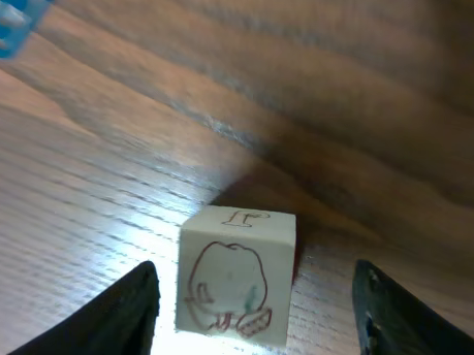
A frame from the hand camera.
Give your best guess for how wide the fruit drawing at column 226, row 294 is.
A: 0.8 in B: 2.7 in C: 1.5 in D: 0.4 in
A: 0.8 in

Say the depth of the fruit drawing at column 226, row 294.
A: 3.4 in B: 2.1 in
A: 3.4 in

